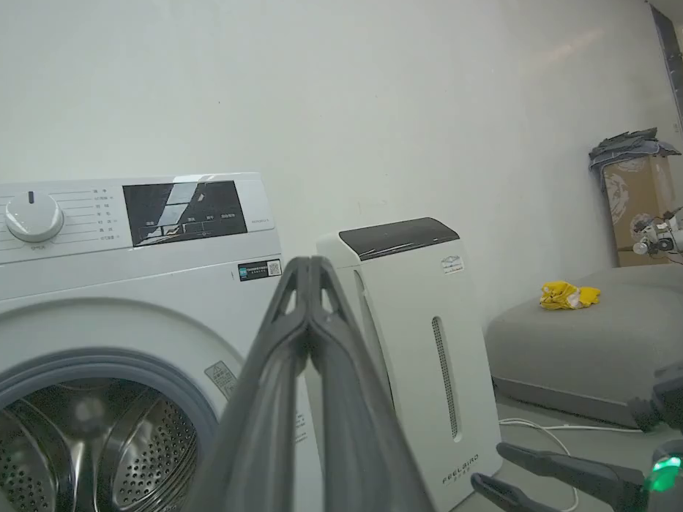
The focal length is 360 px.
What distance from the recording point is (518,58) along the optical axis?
67.63 inches

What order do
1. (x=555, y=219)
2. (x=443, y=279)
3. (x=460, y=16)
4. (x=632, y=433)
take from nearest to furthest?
(x=443, y=279), (x=632, y=433), (x=460, y=16), (x=555, y=219)

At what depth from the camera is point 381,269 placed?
0.840m

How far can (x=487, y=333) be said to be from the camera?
1.425m

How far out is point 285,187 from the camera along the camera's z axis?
1.046 meters

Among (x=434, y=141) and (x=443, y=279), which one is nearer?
(x=443, y=279)

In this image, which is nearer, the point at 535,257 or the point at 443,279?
the point at 443,279

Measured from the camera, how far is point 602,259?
2.010m

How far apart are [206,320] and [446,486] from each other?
808 millimetres

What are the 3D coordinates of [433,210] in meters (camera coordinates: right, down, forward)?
(0.338, -0.171, 1.360)

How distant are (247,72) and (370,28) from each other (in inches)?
21.08

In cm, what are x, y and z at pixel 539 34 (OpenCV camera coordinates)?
(101.0, -113.8, 182.9)

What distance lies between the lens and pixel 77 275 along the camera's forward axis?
0.387 m

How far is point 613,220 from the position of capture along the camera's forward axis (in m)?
1.992

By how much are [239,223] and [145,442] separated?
1.864ft

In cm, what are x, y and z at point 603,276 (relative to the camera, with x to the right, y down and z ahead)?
(110.2, 8.8, 156.6)

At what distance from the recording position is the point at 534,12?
182.1 centimetres

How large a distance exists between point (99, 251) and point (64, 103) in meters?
0.583

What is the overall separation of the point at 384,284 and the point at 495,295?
0.865m

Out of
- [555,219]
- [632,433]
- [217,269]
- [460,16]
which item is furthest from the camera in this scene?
[555,219]

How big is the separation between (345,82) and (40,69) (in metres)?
0.844

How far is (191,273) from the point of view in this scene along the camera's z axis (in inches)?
17.98

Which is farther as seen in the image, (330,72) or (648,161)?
(648,161)
